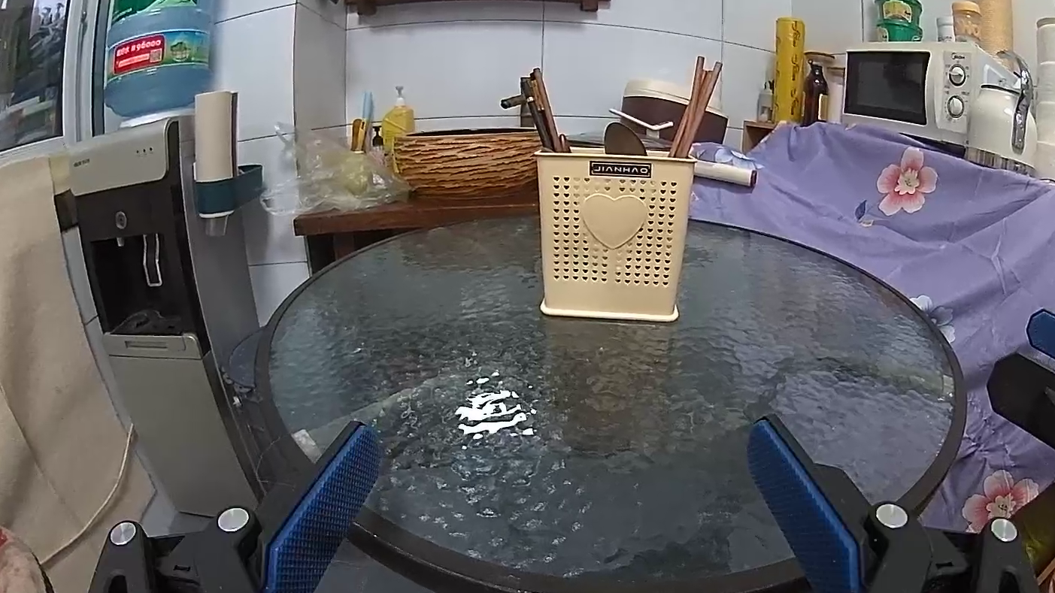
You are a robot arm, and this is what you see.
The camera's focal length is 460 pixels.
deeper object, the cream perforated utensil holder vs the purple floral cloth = purple floral cloth
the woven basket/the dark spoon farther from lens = woven basket
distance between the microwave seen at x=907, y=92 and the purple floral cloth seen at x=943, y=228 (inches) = 16.4
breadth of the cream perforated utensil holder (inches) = 5.2
